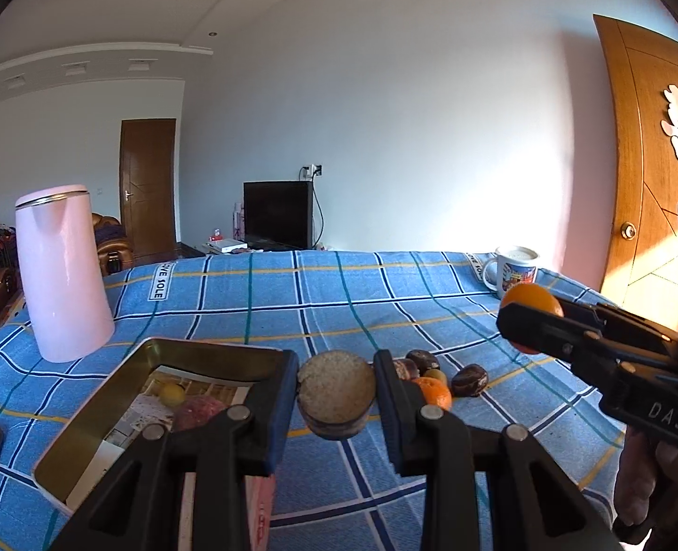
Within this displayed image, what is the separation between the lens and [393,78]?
1282mm

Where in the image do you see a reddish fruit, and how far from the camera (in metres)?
[198,411], 0.159 metres

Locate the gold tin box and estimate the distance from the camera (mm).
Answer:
(108, 415), 160 mm

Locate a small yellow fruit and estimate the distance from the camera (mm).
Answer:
[173, 392], 203 mm

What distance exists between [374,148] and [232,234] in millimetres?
1823

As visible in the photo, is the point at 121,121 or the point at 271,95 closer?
the point at 271,95

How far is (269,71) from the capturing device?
192.3 cm

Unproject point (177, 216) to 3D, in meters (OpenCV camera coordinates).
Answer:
(-2.479, -0.931, 3.885)

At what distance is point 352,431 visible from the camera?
103mm

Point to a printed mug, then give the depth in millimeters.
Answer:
(515,270), 465 millimeters

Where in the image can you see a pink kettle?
[64, 270]

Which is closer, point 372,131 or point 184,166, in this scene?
point 372,131

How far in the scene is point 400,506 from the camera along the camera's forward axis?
0.457 feet

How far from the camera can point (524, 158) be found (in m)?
0.974

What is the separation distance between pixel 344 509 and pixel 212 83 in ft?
12.397

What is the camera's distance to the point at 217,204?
2.856 m

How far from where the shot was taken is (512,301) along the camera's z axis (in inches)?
4.94

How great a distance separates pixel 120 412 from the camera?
0.584 ft

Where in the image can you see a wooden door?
(649, 199)

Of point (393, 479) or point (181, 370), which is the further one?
point (181, 370)

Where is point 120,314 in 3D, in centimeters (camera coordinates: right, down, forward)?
(-34.6, 5.8, 35.6)

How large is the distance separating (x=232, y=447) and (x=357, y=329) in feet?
1.059
